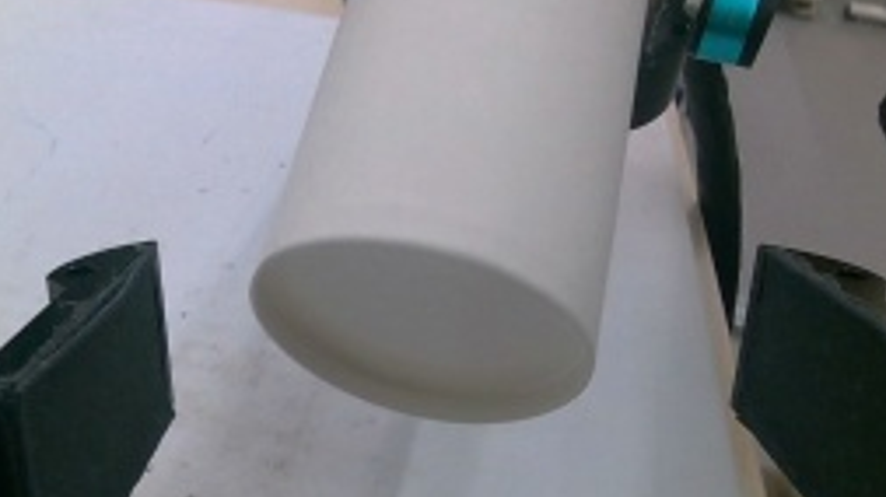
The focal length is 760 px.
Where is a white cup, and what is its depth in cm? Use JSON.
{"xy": [428, 285], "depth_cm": 10.9}
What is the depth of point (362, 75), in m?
0.121
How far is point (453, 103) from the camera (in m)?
0.113
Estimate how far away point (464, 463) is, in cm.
24.1
